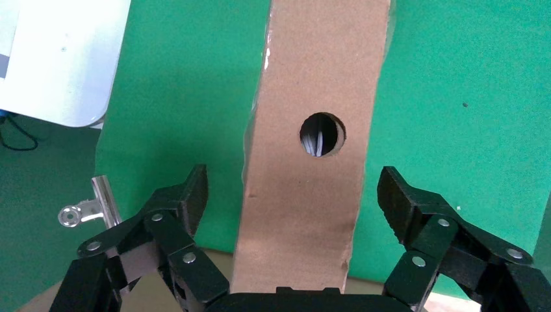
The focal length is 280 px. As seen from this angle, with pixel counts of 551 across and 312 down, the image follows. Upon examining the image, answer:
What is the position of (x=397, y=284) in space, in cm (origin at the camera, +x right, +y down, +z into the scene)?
(3.3, 3.4, 7.6)

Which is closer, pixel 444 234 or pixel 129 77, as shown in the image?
pixel 444 234

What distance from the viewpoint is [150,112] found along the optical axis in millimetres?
366

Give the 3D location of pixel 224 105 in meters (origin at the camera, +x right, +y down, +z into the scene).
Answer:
(-0.068, -0.068, 0.362)

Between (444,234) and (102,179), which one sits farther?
(102,179)

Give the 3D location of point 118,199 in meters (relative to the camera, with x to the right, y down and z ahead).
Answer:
(-0.209, 0.054, 0.371)

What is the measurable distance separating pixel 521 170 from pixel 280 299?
43.8 cm

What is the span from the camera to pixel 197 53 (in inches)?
14.17

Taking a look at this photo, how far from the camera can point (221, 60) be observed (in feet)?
1.180

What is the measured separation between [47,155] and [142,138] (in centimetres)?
18.2

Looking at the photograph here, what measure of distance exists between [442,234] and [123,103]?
1.258ft

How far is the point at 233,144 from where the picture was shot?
0.365 metres

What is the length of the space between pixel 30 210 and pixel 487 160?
663 mm

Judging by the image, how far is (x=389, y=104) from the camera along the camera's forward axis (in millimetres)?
370

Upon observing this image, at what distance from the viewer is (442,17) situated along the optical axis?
0.369m

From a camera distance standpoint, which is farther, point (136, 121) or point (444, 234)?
point (136, 121)

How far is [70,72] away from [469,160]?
539 mm

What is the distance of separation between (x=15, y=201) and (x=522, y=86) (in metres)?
0.742

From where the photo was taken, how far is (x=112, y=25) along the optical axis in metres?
0.369

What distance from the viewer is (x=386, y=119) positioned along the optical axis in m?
0.370

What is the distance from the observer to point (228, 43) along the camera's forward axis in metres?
0.359
